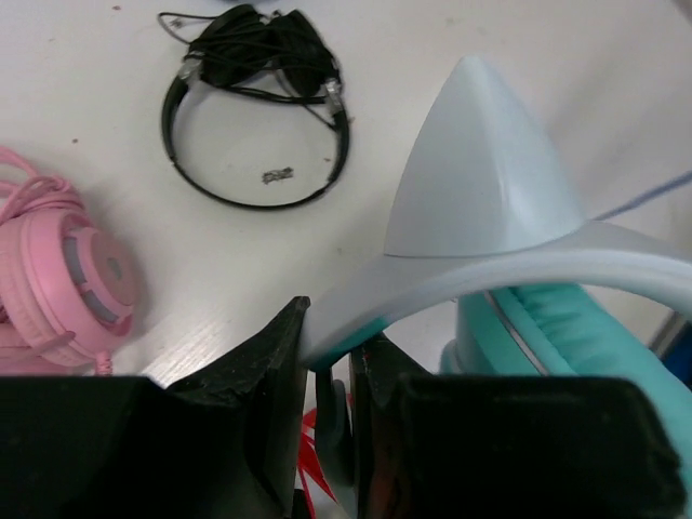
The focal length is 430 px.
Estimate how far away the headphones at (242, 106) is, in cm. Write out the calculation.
True size ≈ 14.5 cm
Opposite edges: (163, 109), (343, 104)
Size in pixels = √((343 − 163)² + (109 − 104)²) = 180 px
Distance from the camera = focal length × true size ÷ size in pixels = 430 × 14.5 ÷ 180 = 34.6 cm
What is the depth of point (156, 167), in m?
0.359
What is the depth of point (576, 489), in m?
0.029
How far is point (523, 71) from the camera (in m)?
0.466
